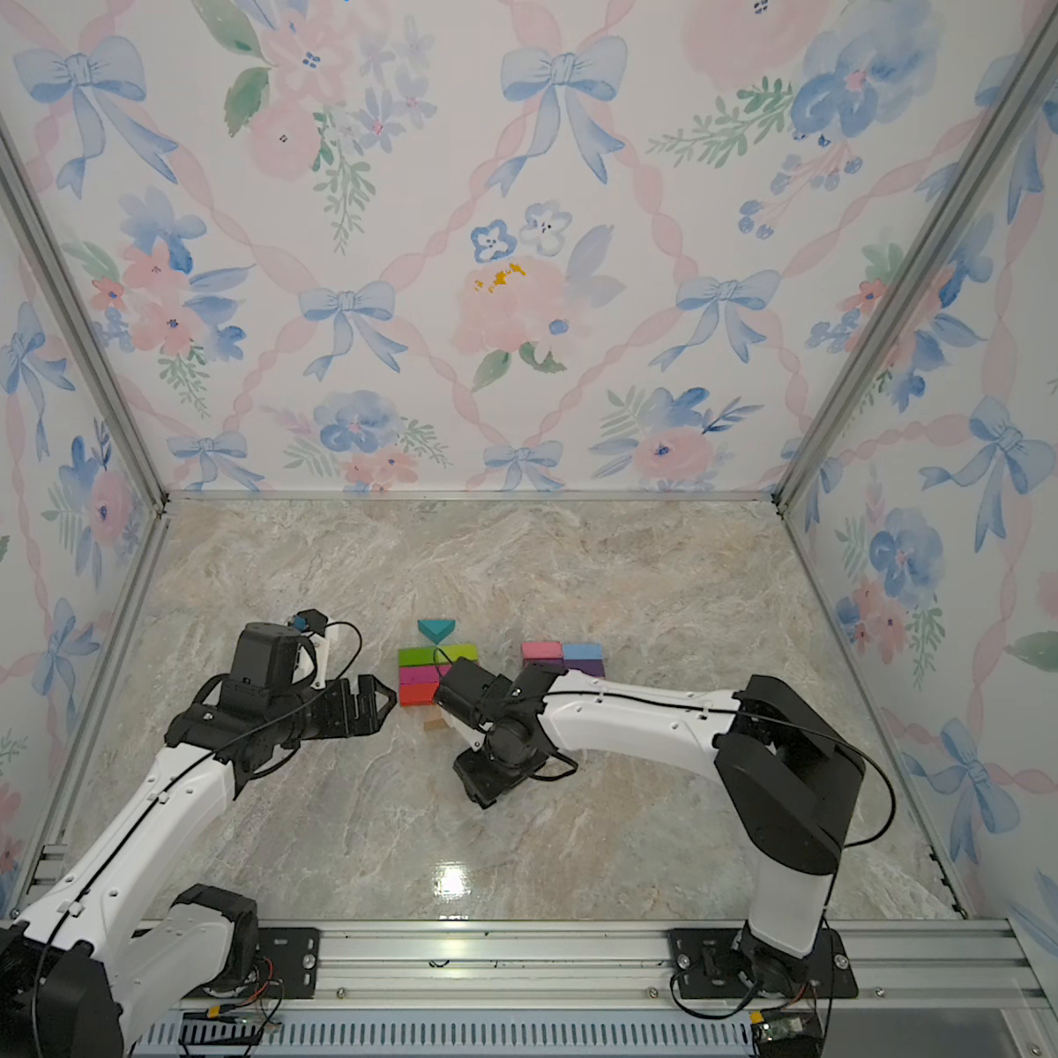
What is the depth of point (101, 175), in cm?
83.7
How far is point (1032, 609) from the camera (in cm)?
75.5
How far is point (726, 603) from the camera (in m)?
1.088
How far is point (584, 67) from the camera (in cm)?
76.2
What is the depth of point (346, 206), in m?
0.878
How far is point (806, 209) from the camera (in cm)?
87.4
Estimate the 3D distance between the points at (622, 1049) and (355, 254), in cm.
103.1
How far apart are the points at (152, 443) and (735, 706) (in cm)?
104.6
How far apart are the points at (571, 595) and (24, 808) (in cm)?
84.9
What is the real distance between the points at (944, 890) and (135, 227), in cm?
135.0
